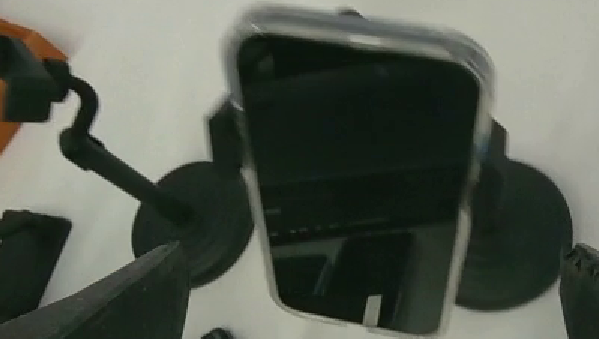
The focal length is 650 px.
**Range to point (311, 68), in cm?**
17.8 cm

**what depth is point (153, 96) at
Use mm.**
656 mm

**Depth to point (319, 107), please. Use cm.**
18.7 cm

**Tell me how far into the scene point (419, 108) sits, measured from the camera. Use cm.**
17.8 cm

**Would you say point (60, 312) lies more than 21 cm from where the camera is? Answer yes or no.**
no

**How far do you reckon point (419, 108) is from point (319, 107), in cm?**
2.9 cm

